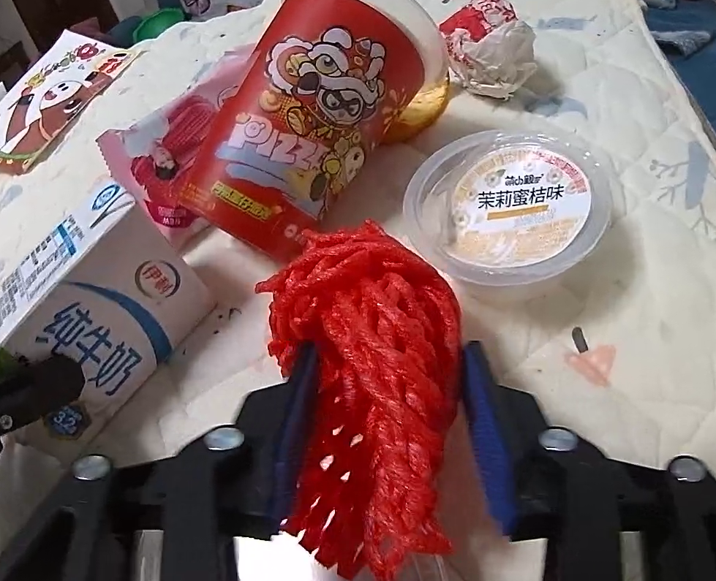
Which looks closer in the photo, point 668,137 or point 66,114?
point 668,137

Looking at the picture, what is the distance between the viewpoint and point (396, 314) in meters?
0.11

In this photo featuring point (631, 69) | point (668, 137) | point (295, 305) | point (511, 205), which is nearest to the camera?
point (295, 305)

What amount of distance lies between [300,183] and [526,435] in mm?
118

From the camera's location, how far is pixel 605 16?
255mm

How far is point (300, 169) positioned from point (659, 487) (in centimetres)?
14.7

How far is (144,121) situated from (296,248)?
0.358ft

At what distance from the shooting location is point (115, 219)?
0.14 m

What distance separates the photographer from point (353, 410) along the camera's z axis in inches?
4.27

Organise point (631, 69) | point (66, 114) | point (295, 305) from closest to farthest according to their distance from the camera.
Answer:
point (295, 305) → point (631, 69) → point (66, 114)

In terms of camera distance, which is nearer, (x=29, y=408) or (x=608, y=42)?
(x=29, y=408)

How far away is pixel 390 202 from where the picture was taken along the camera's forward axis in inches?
7.90

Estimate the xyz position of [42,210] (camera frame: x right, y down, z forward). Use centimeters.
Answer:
(-28.3, -6.2, 32.5)

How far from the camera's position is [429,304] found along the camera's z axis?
4.74 inches

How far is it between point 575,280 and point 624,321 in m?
0.02

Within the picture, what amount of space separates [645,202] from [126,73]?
0.59 m

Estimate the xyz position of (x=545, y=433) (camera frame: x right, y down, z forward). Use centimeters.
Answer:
(3.6, 2.9, 8.0)

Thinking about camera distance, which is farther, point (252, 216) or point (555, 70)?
point (555, 70)

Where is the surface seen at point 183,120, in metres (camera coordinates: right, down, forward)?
(-0.088, -0.082, 0.200)

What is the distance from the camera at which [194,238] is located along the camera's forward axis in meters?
0.23

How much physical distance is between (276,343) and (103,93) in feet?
1.71

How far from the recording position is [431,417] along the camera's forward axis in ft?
0.34

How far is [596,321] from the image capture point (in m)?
0.14
